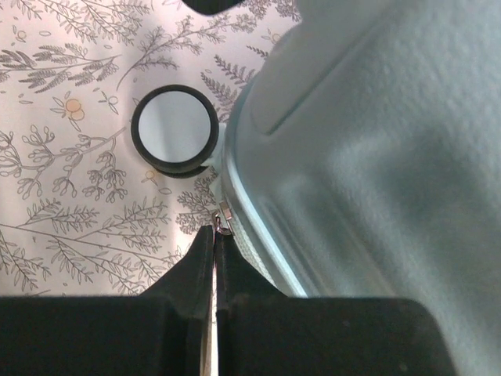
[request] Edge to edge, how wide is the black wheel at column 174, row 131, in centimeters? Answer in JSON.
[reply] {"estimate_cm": 5.5}
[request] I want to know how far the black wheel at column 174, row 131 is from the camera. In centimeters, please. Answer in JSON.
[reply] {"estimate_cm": 20.9}
